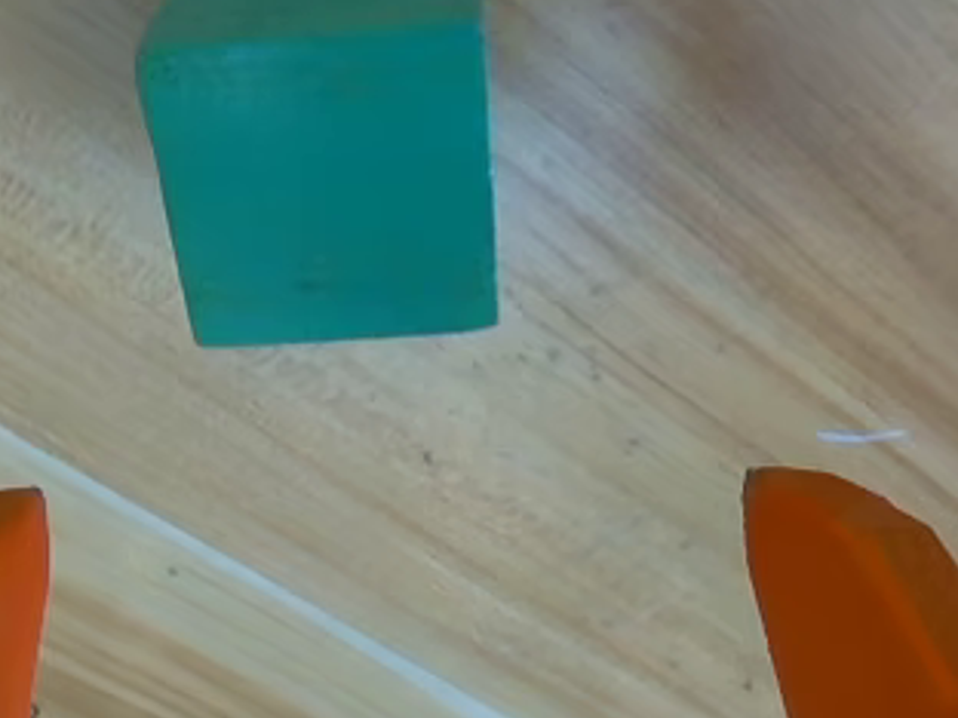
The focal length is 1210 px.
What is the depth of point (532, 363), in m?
0.206
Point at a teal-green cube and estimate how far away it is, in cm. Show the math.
Location: (314, 78)
Opposite edges: (153, 152), (487, 130)
Size in the image = √((487 - 153)² + (152 - 130)²) = 335 px
Actual size ≈ 3.9 cm
Distance from the camera = focal length × actual size / size in the image = 1210 × 3.9 / 335 = 14.1 cm
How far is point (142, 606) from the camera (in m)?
0.249
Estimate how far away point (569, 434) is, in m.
0.214
